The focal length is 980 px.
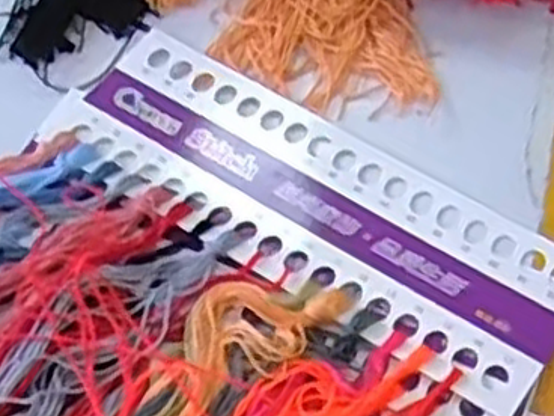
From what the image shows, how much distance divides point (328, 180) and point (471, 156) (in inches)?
2.57

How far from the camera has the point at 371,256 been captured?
0.413 meters

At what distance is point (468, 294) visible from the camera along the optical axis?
401 mm

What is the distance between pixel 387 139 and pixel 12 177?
0.554 ft

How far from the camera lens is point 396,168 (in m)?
0.439

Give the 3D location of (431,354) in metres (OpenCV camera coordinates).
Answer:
(0.060, 0.057, 0.381)

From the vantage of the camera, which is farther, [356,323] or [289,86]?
[289,86]

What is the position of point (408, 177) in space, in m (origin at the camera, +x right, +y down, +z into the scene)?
(0.058, -0.014, 0.436)

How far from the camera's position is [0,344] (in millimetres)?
383

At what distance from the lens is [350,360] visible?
382mm

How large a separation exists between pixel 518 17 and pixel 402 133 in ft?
0.316

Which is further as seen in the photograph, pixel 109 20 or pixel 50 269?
pixel 109 20

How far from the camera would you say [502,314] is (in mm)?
395

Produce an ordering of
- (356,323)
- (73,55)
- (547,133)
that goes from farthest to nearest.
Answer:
1. (73,55)
2. (547,133)
3. (356,323)

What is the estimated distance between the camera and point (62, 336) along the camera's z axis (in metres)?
0.381

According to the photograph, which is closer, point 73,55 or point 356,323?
point 356,323

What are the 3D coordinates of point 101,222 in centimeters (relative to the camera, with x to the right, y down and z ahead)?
(-7.4, 0.6, 41.8)

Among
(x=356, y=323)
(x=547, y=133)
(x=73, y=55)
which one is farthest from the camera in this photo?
(x=73, y=55)

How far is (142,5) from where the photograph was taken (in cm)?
50.4

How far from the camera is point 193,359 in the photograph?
0.379 meters

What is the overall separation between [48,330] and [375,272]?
13.4 centimetres

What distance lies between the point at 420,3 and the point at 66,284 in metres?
0.226

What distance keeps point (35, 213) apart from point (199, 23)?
0.443 feet
